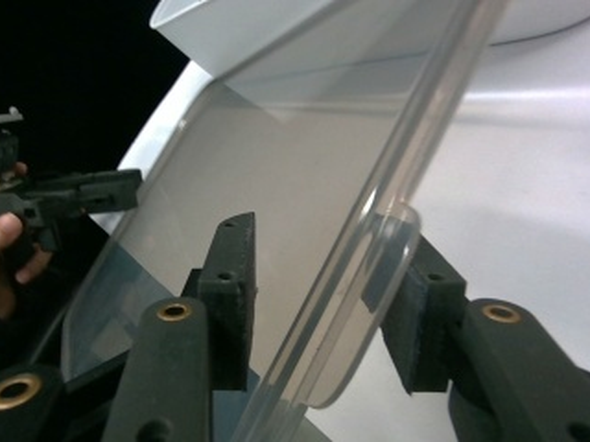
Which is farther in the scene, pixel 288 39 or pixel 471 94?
pixel 288 39

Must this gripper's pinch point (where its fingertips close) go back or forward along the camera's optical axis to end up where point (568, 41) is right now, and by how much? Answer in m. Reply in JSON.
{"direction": "forward", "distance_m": 0.044}

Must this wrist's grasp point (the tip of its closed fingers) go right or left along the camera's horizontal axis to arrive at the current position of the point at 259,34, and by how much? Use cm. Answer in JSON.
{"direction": "left", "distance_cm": 2.6}

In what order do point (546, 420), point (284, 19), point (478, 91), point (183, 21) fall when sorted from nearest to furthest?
point (546, 420)
point (478, 91)
point (284, 19)
point (183, 21)

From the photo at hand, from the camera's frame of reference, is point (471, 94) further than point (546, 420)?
Yes

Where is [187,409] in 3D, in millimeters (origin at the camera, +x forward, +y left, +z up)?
(49, 13, -23)

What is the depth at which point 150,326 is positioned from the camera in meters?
0.06

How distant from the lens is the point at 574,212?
0.416 feet

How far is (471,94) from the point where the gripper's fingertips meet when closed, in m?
0.11

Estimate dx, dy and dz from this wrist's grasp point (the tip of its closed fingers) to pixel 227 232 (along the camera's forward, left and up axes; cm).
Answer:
(-1.9, 2.0, 0.4)

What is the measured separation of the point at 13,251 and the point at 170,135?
0.541ft

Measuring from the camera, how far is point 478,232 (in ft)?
0.47

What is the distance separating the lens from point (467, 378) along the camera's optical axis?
2.71 inches

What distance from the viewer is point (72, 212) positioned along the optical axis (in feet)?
1.00

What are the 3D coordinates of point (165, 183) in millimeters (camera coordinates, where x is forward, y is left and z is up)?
(327, 108, 31)

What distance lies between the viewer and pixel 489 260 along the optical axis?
0.14 metres

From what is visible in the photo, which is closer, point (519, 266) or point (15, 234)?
point (519, 266)

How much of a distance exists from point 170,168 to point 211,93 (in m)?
0.08

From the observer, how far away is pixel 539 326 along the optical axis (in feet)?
0.22

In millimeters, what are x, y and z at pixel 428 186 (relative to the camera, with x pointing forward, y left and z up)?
(166, -54, 14)

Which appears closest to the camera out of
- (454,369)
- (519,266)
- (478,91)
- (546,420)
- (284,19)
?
(546,420)

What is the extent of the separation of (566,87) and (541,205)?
0.159ft

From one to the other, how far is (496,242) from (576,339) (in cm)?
3.7

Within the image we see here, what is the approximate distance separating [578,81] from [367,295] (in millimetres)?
121

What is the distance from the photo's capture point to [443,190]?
161 mm

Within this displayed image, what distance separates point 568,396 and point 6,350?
15.24 inches

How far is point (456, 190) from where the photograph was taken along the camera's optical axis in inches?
6.17
